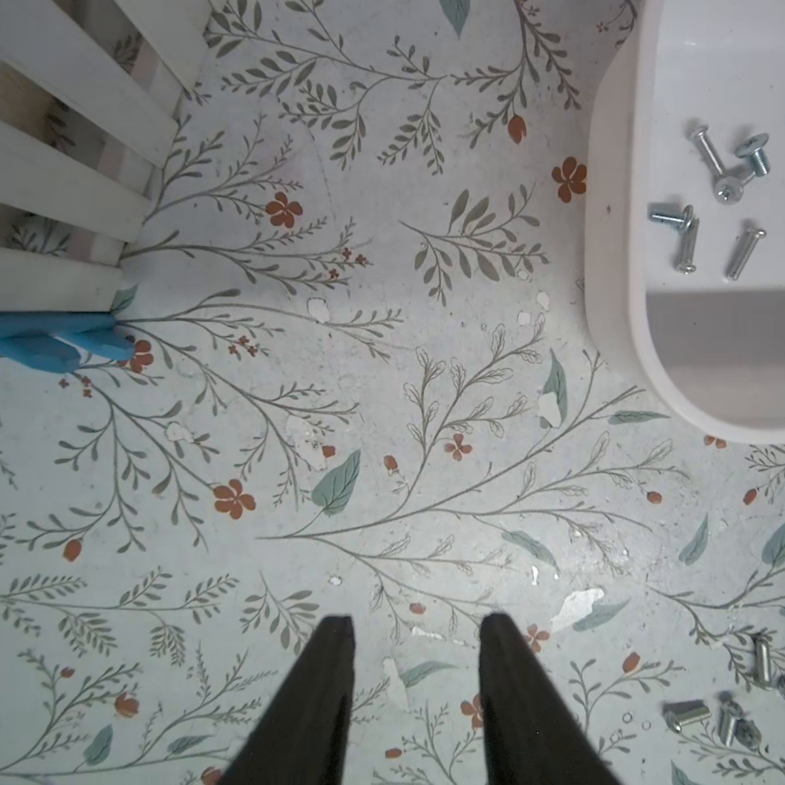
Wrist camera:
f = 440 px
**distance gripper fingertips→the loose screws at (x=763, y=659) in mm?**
235 mm

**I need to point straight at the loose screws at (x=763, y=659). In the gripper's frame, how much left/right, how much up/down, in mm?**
175 mm to the right / 133 mm down

